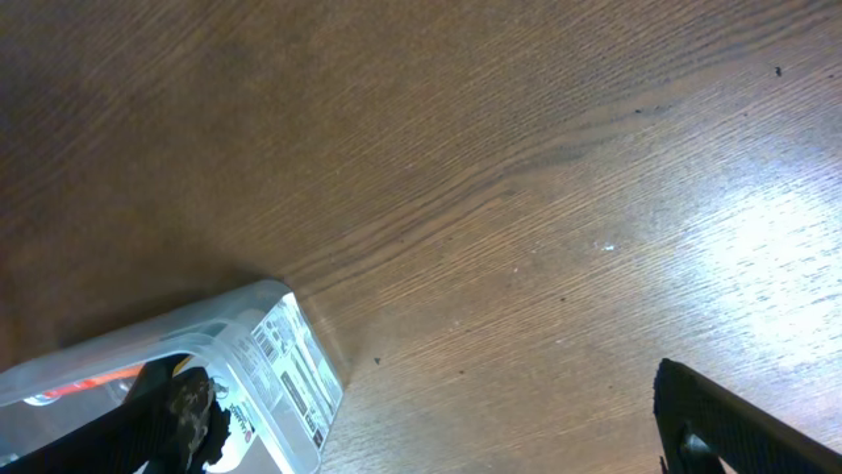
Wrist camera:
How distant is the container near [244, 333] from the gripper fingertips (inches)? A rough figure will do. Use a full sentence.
From the fingertips, the distance to the container near [244, 333] comes to 7 in.

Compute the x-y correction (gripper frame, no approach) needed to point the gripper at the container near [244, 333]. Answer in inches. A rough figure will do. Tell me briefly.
Shift 4 in to the left and 3 in down.

